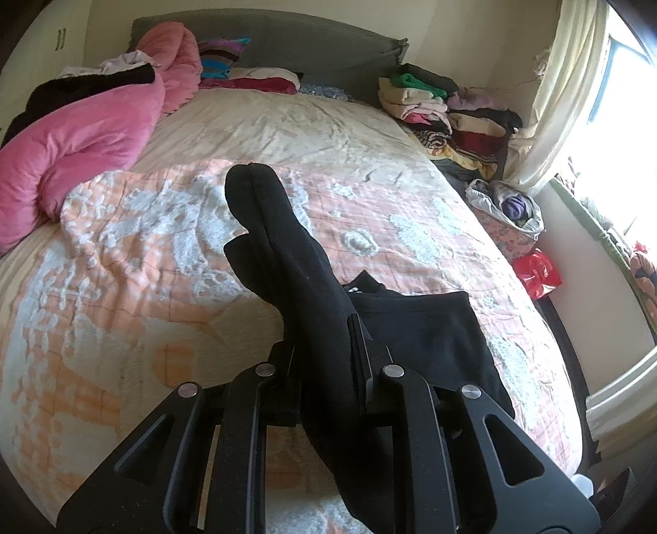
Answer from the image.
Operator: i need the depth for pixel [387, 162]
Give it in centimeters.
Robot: 75.6 cm.
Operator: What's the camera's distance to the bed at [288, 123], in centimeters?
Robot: 81.6 cm.
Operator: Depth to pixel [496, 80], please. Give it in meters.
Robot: 1.487 m.
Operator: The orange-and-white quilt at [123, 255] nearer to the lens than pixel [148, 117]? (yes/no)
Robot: Yes.
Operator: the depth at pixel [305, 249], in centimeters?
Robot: 12.7 cm.
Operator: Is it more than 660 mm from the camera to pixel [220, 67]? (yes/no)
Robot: Yes.
